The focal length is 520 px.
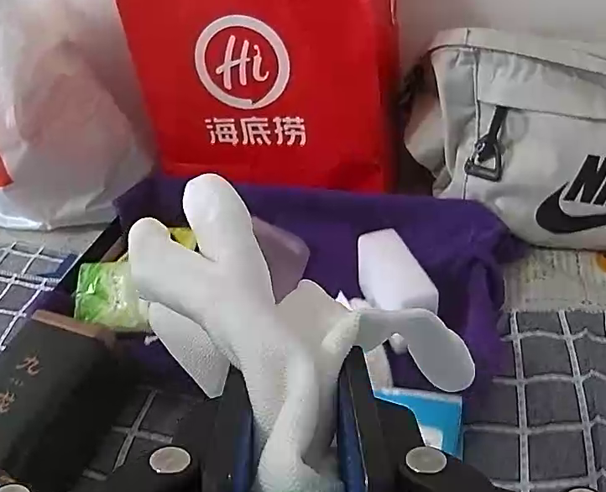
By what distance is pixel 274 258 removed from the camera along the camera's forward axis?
415mm

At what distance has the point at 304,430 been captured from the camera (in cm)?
9.3

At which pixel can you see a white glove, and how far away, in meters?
(221, 280), 0.124 meters

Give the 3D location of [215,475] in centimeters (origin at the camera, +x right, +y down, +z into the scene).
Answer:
(-1.4, 3.6, 7.5)

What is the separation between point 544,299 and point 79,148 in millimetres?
438

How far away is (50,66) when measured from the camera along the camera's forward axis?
42.3 cm

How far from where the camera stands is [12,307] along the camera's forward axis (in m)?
0.43

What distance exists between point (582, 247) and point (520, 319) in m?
0.11

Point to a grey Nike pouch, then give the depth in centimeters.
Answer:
(598, 154), 35.8 centimeters

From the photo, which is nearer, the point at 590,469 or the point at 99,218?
the point at 590,469

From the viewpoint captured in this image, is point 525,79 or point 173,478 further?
point 525,79

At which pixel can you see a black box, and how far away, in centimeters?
[36, 397], 27.7 centimeters

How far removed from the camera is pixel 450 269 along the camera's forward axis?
0.39 metres

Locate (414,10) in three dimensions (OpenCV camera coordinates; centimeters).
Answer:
(11.0, -23.0, 46.2)

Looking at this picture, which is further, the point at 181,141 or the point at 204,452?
the point at 181,141

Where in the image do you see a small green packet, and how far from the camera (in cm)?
[112,296], 37.7 cm

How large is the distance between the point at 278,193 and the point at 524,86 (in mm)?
235

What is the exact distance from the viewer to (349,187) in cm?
46.4

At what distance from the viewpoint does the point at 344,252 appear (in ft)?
1.44

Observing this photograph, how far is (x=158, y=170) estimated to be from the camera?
0.54 meters
